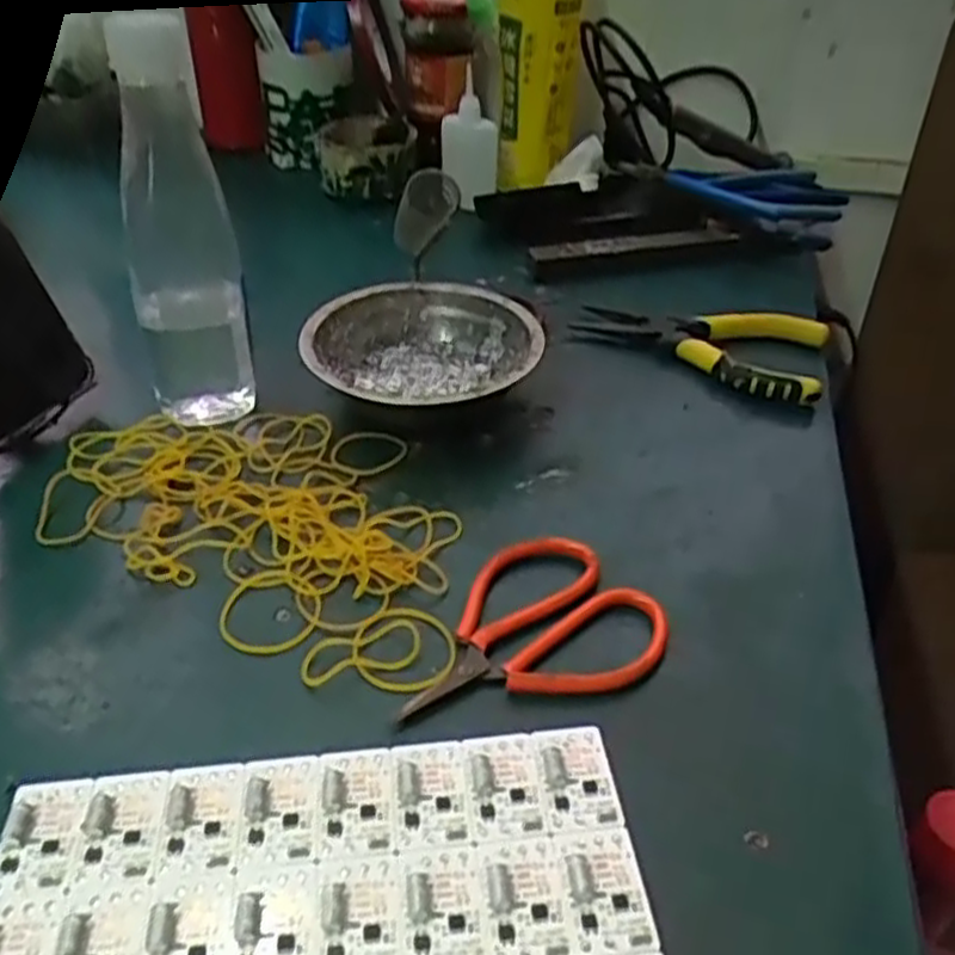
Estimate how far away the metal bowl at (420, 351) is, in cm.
47.1
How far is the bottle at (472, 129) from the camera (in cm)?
63.5
